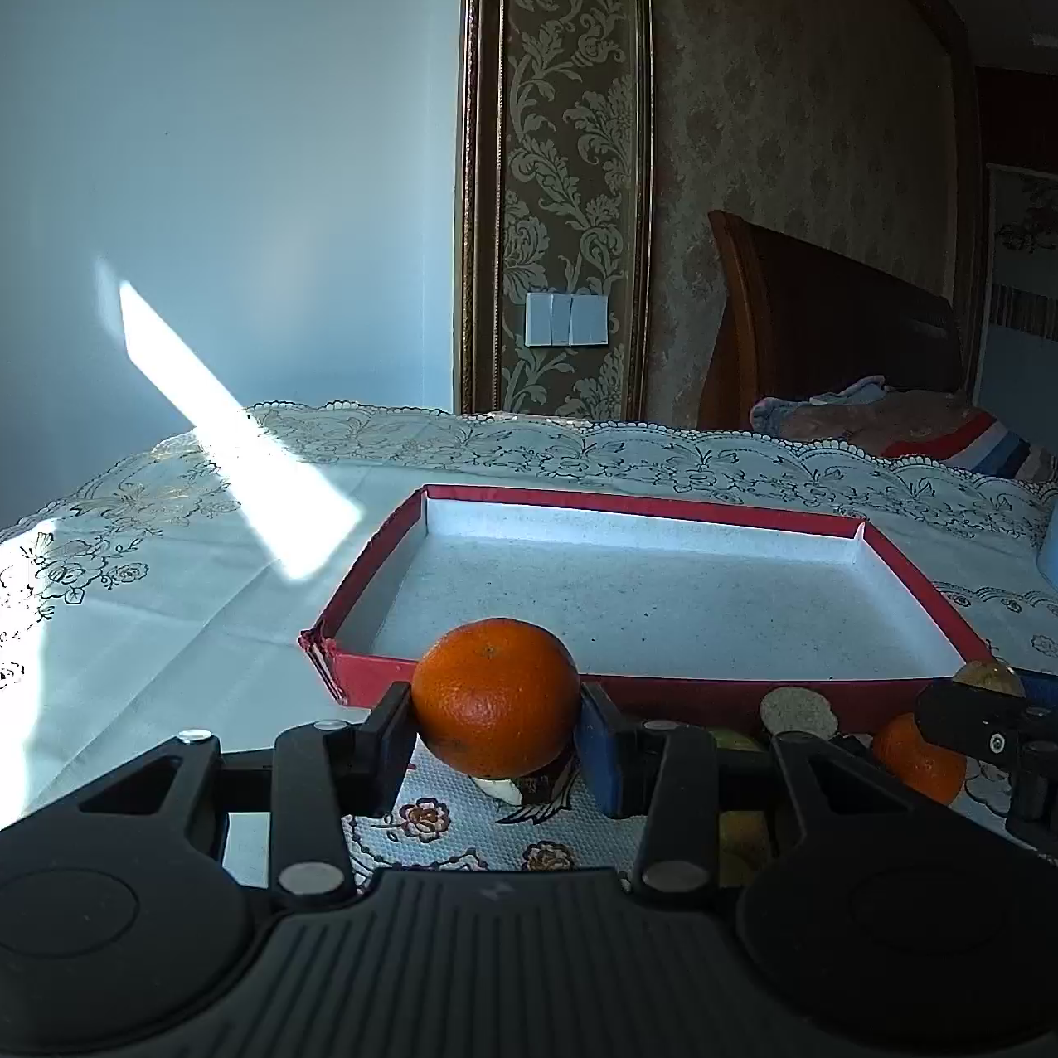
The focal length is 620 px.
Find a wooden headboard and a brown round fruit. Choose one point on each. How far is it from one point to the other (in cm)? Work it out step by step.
Wooden headboard: pixel (812, 322), depth ≈ 129.5 cm
Brown round fruit: pixel (494, 692), depth ≈ 13.4 cm
Difference across the image ≈ 96.8 cm
Depth difference = 129.5 − 13.4 = 116.1 cm
Total distance = √(difference across the image² + depth difference²) = √(96.8² + 116.1²) = 151.2 cm
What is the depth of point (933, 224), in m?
1.80
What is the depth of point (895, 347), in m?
1.62
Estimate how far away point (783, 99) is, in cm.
114.7
